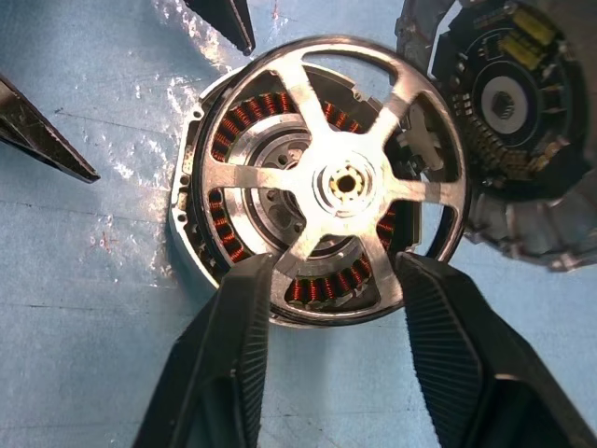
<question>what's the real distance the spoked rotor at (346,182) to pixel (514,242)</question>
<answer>Best guess: 0.055 m.</answer>
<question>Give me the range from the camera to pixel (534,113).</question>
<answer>That's 0.095 m.</answer>
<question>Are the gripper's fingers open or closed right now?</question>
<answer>The two black fingers at the bottom are apart, so the gripper is open.</answer>
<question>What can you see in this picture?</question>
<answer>I can see a metal spoked wheel over a ring of copper coils, a blurry housing with electronics, dark pointed tips at the upper left, black gripper fingers and a scuffed blue surface.</answer>
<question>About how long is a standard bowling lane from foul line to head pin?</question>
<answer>About 18 metres, or 60 feet.</answer>
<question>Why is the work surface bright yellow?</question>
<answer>It isn't yellow; it's blue.</answer>
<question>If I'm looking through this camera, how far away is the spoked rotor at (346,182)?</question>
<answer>I'd estimate 0.098 m.</answer>
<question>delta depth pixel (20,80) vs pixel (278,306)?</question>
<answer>It's 0.030 m farther away.</answer>
